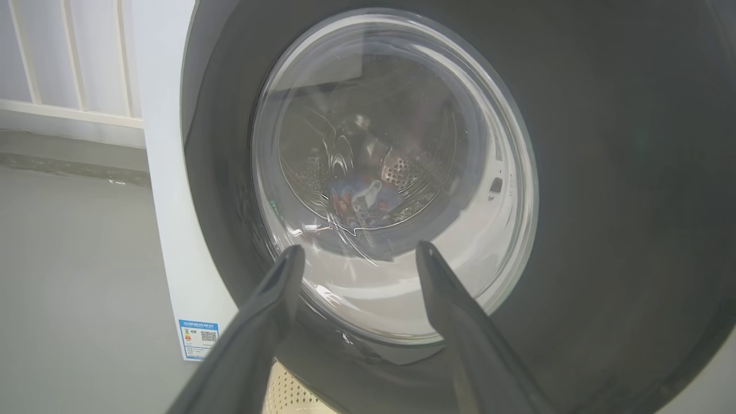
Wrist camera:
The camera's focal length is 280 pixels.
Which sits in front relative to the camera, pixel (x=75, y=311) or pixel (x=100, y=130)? Between pixel (x=75, y=311) and pixel (x=100, y=130), the one closer to the camera is pixel (x=75, y=311).
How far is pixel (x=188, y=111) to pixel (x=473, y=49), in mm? The Euclidean distance from pixel (x=188, y=111) to pixel (x=473, y=49) measures 332 millimeters.
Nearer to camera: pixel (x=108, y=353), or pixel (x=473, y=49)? Of pixel (x=108, y=353) and pixel (x=473, y=49), the shallower in depth is pixel (x=473, y=49).
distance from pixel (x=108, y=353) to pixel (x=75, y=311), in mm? Pixel (x=108, y=353) and pixel (x=75, y=311) are 159 millimeters apart.
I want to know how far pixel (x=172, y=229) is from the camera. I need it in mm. The image puts pixel (x=172, y=229) at a depth of 408 millimeters.
